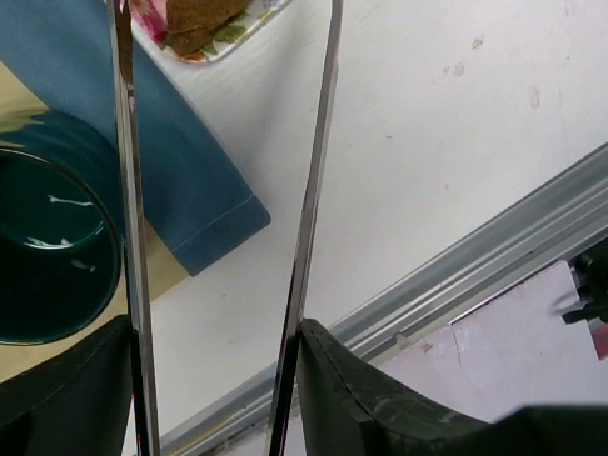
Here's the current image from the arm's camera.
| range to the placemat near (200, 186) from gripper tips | 14 centimetres |
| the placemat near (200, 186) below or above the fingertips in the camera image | above |
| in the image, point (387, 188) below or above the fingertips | above |
